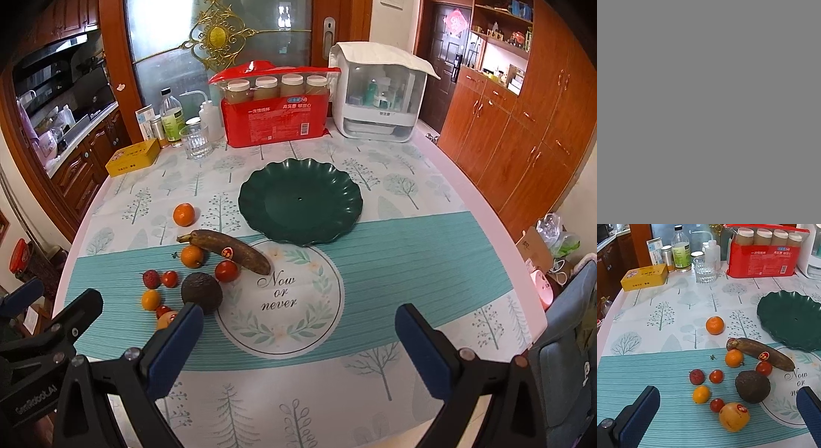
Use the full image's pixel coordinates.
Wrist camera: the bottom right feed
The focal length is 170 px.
(1) Q: distance between the yellow tin located at (644,277) and the reddish lychee located at (697,376)? Answer in metres. Answer in a sentence.
Solution: They're about 0.460 metres apart.
(2) Depth-wise, which is further back, the reddish lychee located at (697,376) or the empty dark green scalloped plate located at (795,322)? Tell me briefly.
Solution: The empty dark green scalloped plate.
(3) How far does the brown banana located at (761,354) lie from the point of view of this shot? Answer in metres. Answer in a sentence.
Solution: I'd estimate 0.357 metres.
(4) Who's closer to the camera, the yellow stickered fruit located at (734,417) or the bottle located at (681,250)? Answer in a sentence.
Solution: The yellow stickered fruit is closest.
(5) i wonder if the dark avocado located at (752,387) is wider than 0.03 metres
Solution: Yes
